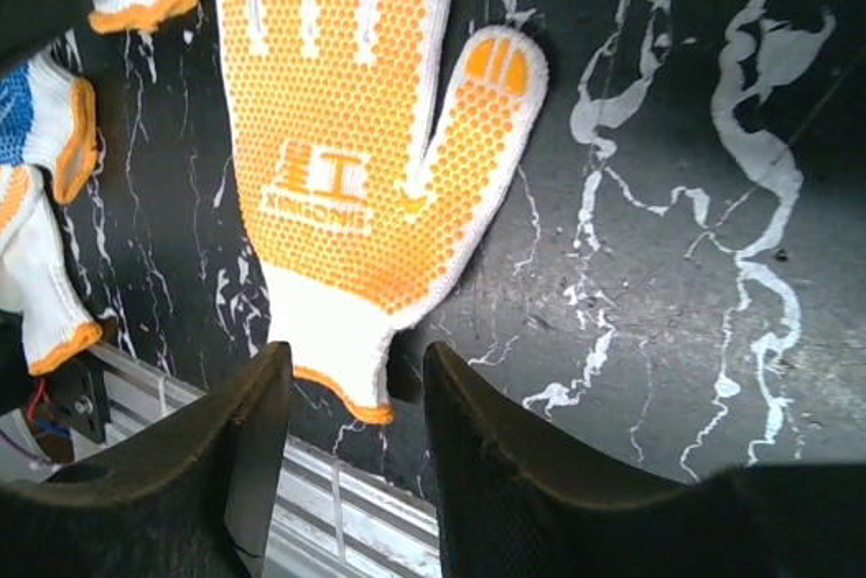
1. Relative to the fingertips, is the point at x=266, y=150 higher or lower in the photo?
Higher.
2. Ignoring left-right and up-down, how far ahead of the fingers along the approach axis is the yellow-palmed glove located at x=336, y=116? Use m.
Approx. 0.121 m.
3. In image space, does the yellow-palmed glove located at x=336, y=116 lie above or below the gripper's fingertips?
Above.
